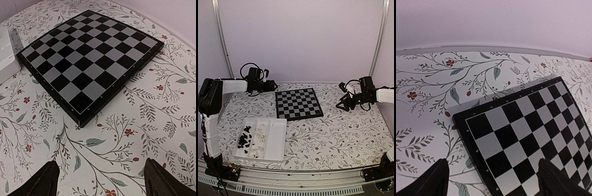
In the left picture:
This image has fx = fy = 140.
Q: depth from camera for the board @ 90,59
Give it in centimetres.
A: 29.0 cm
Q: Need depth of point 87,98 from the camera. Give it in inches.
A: 9.6 in
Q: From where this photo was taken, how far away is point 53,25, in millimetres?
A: 412 mm
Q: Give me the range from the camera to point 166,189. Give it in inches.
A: 2.4 in
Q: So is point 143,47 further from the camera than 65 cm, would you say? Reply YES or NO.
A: NO
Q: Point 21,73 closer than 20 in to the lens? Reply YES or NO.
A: YES
